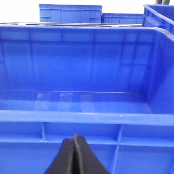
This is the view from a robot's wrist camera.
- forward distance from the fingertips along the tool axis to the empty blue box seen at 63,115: 0.062 m.
